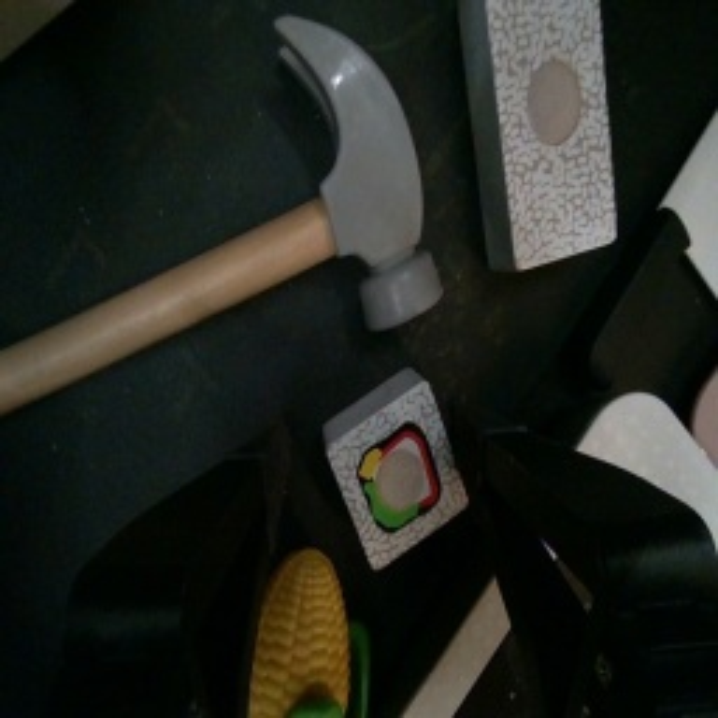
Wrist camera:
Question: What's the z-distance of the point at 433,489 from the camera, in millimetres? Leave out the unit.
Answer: 142

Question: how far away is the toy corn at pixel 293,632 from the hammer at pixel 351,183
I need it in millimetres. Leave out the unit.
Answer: 103

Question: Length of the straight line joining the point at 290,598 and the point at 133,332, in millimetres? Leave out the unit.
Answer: 79

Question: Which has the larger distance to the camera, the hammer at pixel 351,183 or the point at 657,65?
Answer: point at 657,65

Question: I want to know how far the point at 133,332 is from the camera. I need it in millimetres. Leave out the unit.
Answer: 134

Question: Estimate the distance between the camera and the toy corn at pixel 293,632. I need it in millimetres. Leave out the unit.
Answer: 134

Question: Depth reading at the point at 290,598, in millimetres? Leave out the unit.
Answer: 138

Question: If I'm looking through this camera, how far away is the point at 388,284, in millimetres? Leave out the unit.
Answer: 134

